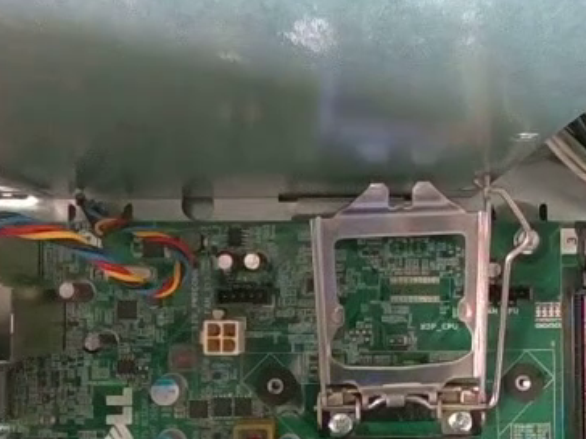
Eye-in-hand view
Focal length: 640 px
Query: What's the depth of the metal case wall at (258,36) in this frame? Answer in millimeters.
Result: 82 mm
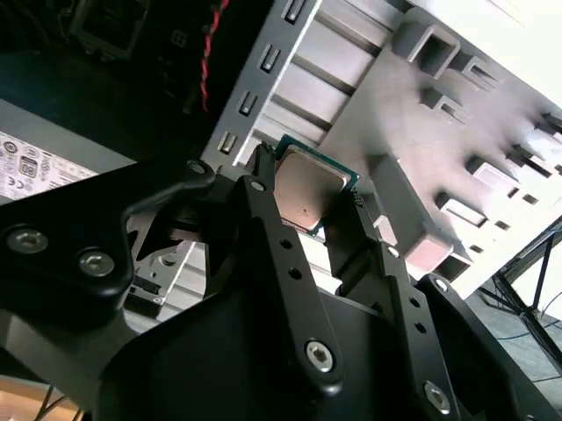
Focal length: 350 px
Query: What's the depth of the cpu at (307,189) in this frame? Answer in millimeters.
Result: 147 mm
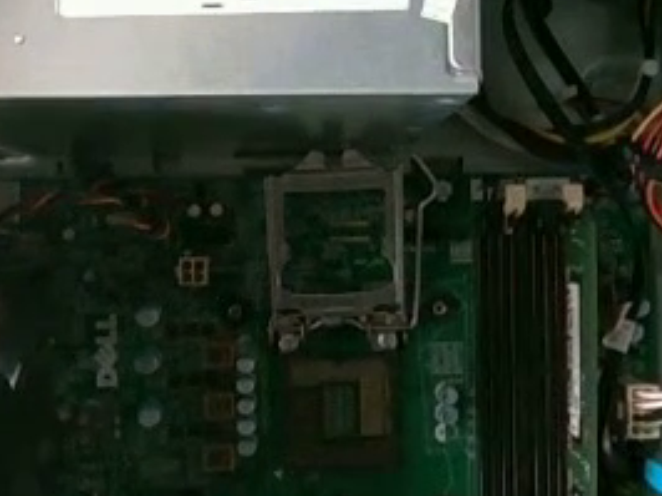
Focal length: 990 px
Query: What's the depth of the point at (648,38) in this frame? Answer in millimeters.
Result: 357 mm
